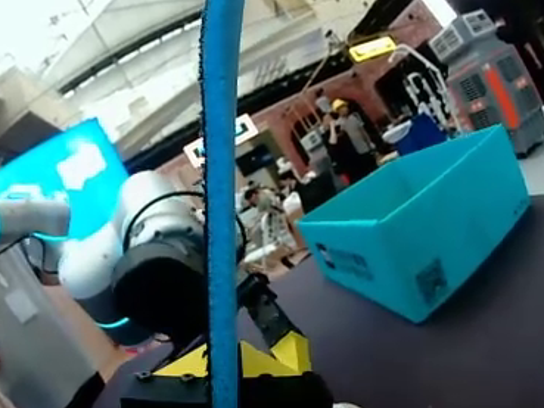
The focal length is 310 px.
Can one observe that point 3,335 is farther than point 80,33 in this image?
No

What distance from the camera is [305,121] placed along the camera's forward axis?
7361 millimetres

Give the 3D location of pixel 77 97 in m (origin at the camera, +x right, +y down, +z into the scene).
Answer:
(-3.829, -2.264, 5.145)

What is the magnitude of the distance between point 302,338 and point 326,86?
7662mm

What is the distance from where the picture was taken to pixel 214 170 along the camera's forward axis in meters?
0.064

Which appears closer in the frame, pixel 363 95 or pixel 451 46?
pixel 451 46

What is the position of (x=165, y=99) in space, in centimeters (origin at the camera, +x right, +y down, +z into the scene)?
(-219.8, -228.4, 612.3)

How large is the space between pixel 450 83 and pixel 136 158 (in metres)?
6.426

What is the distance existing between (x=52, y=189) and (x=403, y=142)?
3.229 meters

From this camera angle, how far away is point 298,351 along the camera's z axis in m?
0.187

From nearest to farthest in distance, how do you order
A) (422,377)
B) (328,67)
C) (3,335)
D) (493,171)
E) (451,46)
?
1. (422,377)
2. (493,171)
3. (3,335)
4. (451,46)
5. (328,67)

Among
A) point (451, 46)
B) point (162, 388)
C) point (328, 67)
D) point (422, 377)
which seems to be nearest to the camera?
point (162, 388)

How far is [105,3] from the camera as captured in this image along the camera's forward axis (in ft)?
12.994

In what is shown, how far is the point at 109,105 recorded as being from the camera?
5.553 metres

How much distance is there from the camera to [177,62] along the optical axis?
19.116ft

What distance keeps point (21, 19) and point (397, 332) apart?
5667mm

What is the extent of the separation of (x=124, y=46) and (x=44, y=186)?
16.788 ft

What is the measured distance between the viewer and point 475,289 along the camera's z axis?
317 mm

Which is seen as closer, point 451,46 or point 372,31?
point 451,46

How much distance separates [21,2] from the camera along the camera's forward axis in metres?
2.735

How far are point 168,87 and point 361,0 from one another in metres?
4.626

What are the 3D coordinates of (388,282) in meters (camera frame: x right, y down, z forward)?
(0.149, 0.094, 0.364)

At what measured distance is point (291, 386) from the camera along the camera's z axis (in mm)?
75
